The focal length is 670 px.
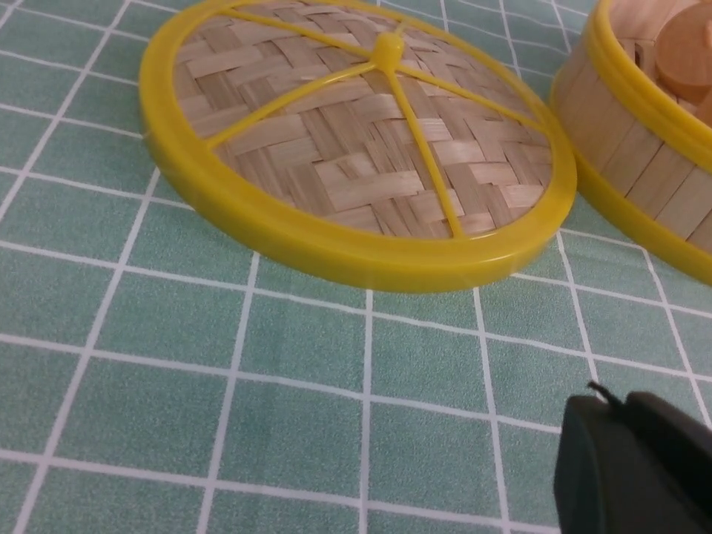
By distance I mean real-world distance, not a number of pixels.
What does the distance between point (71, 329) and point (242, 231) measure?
7.6cm

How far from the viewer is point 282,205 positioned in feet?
0.895

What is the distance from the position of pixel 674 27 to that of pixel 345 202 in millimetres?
275

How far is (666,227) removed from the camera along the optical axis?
341mm

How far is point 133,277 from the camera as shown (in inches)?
9.96

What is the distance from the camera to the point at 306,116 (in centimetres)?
30.0

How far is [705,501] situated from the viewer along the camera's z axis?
87 millimetres

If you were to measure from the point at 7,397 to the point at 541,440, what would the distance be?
7.29 inches

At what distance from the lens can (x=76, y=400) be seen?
21.5cm

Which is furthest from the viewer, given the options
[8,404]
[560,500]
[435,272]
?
[435,272]

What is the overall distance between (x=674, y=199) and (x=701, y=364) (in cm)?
8.1

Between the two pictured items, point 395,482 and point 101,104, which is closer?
point 395,482

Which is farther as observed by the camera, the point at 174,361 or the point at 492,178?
the point at 492,178

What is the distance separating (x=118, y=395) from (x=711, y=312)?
27.8 centimetres

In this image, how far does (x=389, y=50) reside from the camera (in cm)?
32.3

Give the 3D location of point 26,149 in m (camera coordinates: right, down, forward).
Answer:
(-0.138, -0.049, 0.282)

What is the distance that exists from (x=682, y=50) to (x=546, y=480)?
29.9 cm

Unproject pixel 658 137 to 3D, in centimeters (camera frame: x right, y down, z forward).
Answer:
(14.5, -6.2, 32.5)

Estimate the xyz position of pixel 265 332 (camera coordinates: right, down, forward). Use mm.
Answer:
(-34, 25, 253)

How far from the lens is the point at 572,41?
0.506 meters

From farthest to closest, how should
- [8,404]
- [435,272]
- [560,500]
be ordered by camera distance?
[435,272] → [8,404] → [560,500]

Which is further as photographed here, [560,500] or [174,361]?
[174,361]

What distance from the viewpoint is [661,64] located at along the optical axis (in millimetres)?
419
